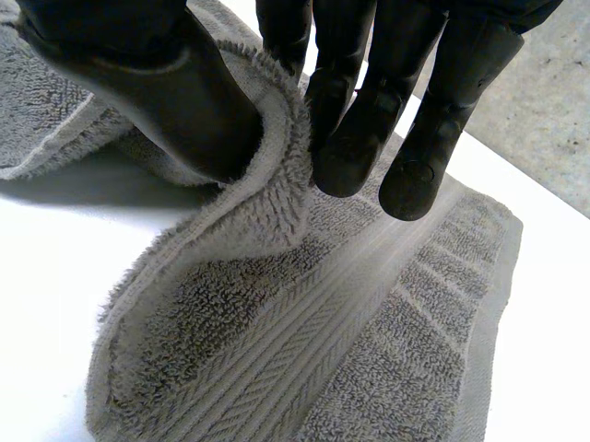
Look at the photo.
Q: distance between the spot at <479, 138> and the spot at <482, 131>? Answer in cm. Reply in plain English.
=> 1.3 centimeters or so.
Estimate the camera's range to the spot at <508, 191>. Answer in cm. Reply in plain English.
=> Around 53.2 centimeters.
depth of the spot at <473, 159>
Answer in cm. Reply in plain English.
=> The spot at <473, 159> sits about 57.4 centimeters away.
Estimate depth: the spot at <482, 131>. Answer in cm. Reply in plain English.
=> That's 64.1 centimeters.
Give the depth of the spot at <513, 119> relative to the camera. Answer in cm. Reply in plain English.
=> Close to 60.7 centimeters.
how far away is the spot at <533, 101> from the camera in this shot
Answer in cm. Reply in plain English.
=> It's roughly 58.3 centimeters from the lens.
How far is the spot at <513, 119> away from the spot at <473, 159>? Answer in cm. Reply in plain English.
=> It's about 11.7 centimeters.
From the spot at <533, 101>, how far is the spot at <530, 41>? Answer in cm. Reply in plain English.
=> About 9.3 centimeters, straight-line.
